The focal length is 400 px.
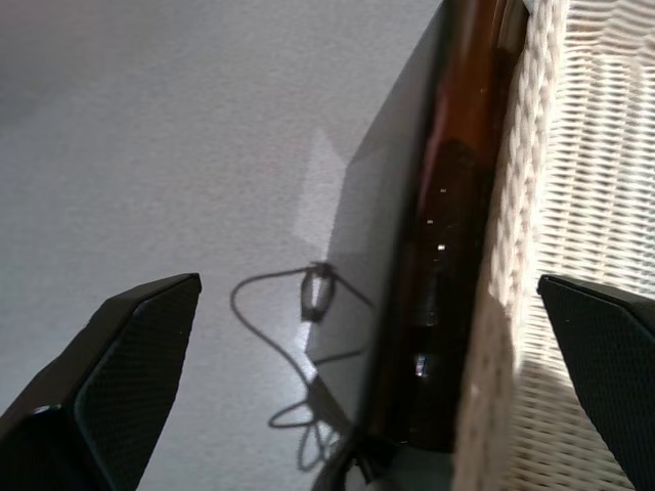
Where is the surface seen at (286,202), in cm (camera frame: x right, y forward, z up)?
(-5.7, 59.2, 6.9)

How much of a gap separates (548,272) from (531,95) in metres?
0.10

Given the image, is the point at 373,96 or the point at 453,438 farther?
the point at 373,96

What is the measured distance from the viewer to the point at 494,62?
22.8 centimetres

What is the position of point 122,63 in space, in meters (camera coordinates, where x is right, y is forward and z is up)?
(-0.330, 0.646, 0.302)

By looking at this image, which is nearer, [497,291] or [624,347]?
[624,347]

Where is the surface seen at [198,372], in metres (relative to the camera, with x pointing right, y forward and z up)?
(-0.177, 0.558, -0.173)

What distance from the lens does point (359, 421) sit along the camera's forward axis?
22.0 cm

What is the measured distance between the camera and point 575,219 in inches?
8.98

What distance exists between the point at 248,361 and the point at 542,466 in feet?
1.36

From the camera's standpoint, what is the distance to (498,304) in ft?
0.54

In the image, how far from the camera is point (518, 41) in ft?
0.75

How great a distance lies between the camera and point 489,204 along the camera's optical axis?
207 mm

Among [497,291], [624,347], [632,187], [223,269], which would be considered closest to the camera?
[624,347]

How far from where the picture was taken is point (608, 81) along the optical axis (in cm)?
23.8

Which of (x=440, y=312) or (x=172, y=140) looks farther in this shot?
(x=172, y=140)

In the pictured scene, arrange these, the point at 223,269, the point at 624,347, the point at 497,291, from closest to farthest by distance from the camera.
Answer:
the point at 624,347
the point at 497,291
the point at 223,269

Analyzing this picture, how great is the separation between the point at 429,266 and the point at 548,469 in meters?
0.13

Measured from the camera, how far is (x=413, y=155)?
243 millimetres

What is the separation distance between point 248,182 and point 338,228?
152mm

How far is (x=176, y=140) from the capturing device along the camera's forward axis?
61.7 centimetres

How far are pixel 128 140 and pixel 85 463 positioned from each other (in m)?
0.65

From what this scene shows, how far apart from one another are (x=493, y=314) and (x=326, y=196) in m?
0.44
